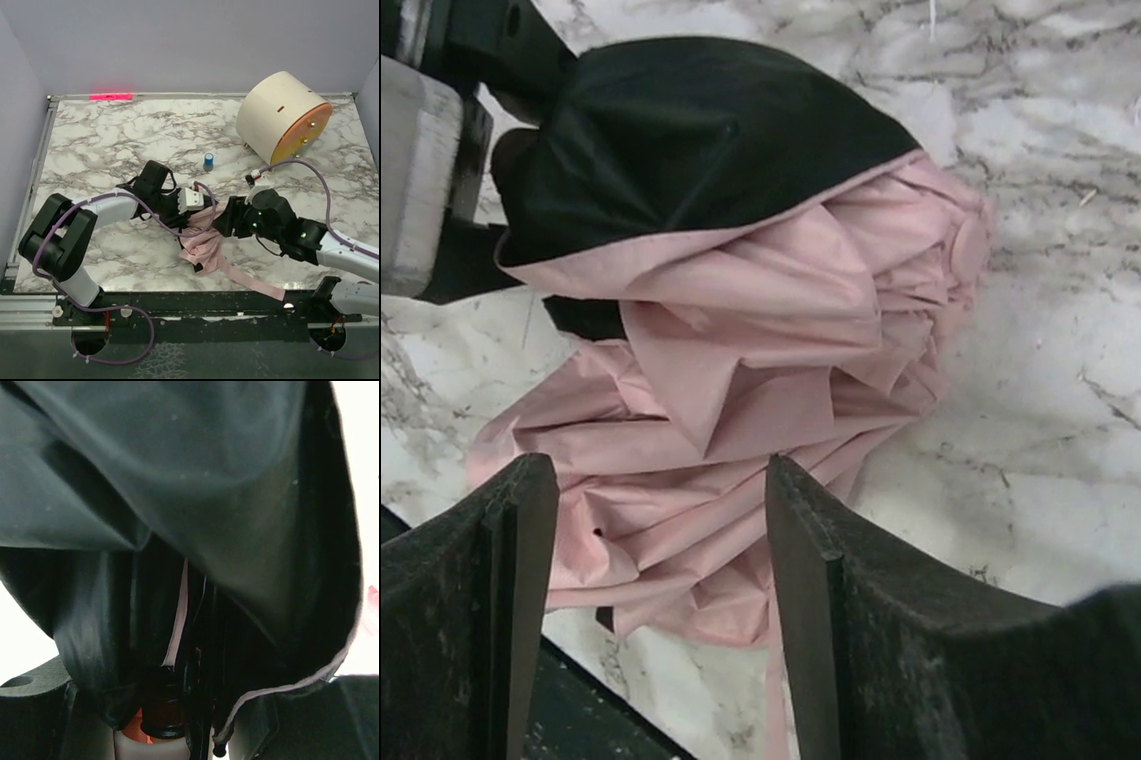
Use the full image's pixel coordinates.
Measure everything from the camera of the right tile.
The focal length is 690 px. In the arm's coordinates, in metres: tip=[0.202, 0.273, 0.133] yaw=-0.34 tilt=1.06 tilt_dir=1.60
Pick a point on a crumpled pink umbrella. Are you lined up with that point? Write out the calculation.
Crumpled pink umbrella: at (752, 365)
Spot straight below the gripper: (851, 455)
Offset right in the picture ~ 0.008 m (measured parallel to the ground, though from here the point appears left of the landing spot)
Offset up in the picture ~ 0.024 m
Picture right, in the arm's axes = (cos(yaw), sin(yaw)) = (cos(-0.34), sin(-0.34)) = (0.943, -0.333)
Picture up, in the arm's axes = (-sin(yaw), cos(yaw)) = (0.333, 0.943)
Move = offset right * picture right + offset up * picture up = 0.008 * (0.943, -0.333) + 0.024 * (0.333, 0.943) = (0.016, 0.020) m
New position = tip + move = (0.202, 0.273) + (0.016, 0.020) = (0.218, 0.293) m
Length of the move = sqrt(0.016**2 + 0.020**2) = 0.026 m
Lined up (within 0.02 m)? 0.026 >= 0.02, so no
